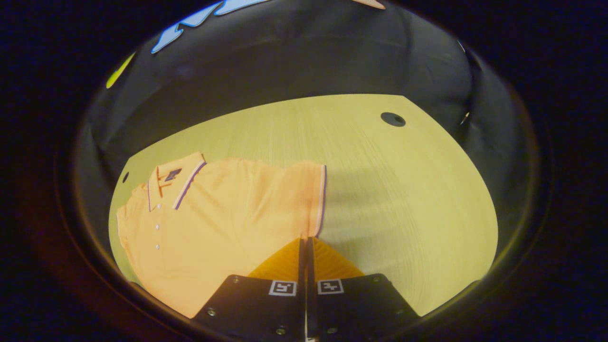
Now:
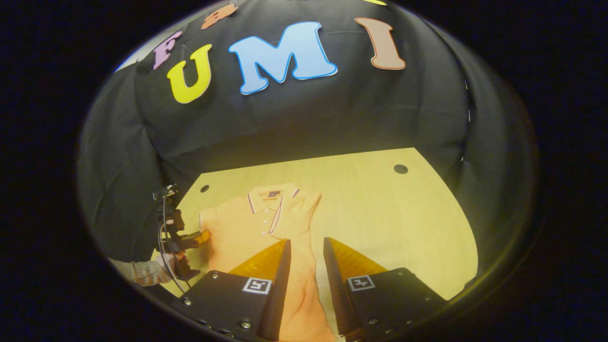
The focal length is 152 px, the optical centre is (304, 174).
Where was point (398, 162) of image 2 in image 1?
[387, 110]
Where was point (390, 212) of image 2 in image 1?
[391, 208]
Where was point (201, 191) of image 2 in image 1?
[123, 181]
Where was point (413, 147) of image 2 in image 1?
[402, 96]
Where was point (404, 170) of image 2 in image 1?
[398, 121]
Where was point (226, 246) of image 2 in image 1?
[133, 265]
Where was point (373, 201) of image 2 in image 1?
[348, 182]
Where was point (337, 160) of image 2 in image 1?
[279, 108]
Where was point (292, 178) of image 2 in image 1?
[202, 145]
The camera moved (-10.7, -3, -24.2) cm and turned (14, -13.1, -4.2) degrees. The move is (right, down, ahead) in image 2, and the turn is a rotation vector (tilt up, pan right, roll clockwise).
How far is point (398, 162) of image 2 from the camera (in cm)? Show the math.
Match in image 1: (387, 110)
Lens distortion: too large to triangulate
Depth ≈ 51.7 cm
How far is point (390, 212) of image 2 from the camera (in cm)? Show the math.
Match in image 1: (391, 208)
Lens distortion: too large to triangulate
Depth ≈ 35.0 cm
